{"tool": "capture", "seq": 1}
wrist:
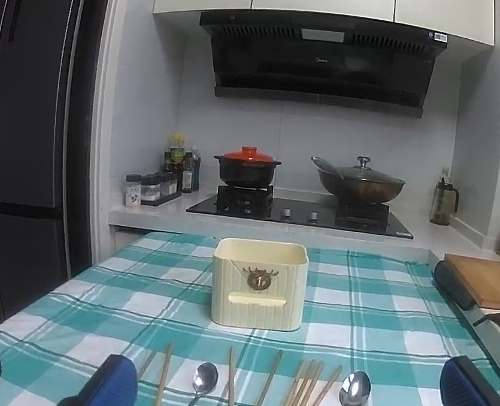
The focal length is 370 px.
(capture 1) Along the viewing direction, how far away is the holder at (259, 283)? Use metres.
0.575

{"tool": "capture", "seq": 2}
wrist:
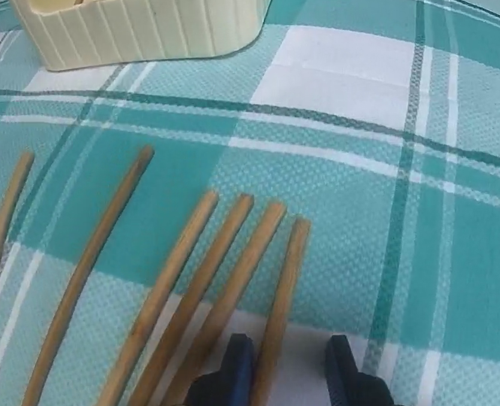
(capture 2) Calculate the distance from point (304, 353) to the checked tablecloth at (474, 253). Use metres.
0.077

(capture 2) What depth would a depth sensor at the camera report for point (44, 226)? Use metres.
0.152

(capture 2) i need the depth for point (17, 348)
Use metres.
0.124

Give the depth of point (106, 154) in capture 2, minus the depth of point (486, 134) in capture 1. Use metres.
-0.895

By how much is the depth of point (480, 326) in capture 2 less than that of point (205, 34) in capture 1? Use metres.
1.420

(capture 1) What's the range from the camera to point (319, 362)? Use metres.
0.501

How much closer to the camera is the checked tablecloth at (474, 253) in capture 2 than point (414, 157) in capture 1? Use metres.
1.329

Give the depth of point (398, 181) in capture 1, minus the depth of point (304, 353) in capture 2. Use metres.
1.069

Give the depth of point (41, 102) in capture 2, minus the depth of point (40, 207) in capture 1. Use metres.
-0.946

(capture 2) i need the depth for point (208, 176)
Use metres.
0.154

